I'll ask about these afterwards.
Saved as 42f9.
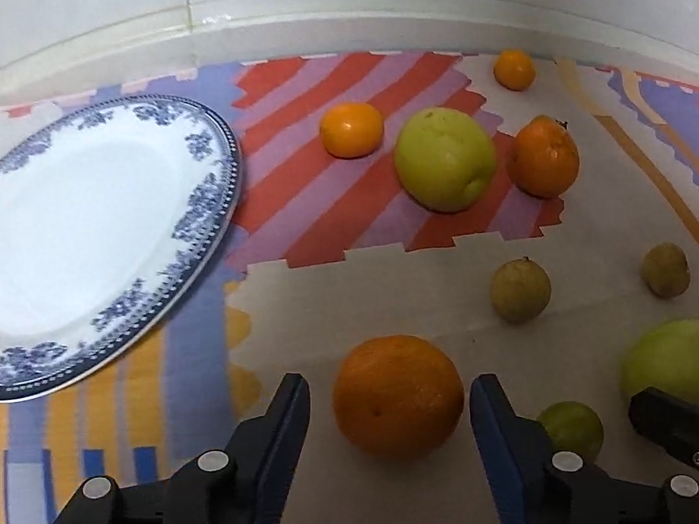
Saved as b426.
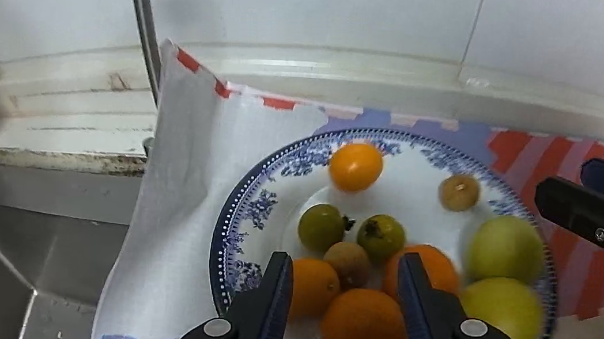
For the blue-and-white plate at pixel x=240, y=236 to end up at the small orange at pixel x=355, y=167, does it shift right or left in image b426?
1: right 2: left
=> 1
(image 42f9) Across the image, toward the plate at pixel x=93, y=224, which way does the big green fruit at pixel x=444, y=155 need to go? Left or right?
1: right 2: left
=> 2
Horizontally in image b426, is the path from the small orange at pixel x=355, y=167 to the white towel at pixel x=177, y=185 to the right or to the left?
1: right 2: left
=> 2
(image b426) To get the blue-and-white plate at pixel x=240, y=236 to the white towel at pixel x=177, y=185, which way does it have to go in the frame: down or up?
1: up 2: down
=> 1
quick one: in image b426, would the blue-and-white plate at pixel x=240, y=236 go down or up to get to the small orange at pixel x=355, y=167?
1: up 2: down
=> 1
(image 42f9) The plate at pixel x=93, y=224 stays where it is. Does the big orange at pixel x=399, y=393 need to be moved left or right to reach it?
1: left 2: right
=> 1
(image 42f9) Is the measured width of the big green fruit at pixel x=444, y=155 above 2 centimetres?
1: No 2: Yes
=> 2
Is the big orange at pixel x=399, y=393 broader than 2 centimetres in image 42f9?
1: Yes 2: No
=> 1
